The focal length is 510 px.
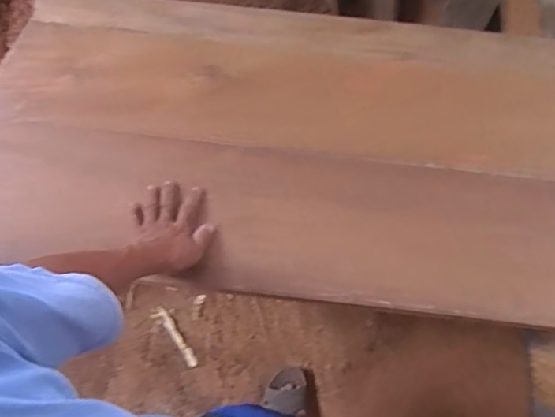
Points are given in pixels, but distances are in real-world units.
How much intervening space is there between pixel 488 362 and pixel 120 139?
106.9 centimetres

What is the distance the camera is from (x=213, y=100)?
3.119ft

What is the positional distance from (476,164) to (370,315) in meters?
0.69

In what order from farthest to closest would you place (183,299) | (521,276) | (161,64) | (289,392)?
(183,299)
(289,392)
(161,64)
(521,276)

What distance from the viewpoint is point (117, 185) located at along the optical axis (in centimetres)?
87.2

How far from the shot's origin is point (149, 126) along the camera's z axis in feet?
3.09

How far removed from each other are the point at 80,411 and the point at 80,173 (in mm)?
646

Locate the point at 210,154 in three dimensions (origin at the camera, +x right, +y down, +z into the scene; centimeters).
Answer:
(-11.2, -9.6, 90.4)

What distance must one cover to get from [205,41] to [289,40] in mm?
166

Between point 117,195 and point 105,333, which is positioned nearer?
point 105,333

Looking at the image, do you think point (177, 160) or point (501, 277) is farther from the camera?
point (177, 160)

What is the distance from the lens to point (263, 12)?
1054mm

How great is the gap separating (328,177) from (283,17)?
392 mm

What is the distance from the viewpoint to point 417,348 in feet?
4.51

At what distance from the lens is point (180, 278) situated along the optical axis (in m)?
0.79

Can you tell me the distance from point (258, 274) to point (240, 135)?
277mm

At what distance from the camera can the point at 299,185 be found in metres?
0.86

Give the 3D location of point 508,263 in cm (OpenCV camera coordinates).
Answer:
(36.2, 8.7, 75.0)

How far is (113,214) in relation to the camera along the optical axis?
0.84 metres

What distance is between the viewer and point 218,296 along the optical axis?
1.51 metres

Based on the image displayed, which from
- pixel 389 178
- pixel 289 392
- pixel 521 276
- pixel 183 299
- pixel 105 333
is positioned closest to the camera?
pixel 105 333

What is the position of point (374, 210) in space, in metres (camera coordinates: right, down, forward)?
(0.158, 0.003, 0.806)
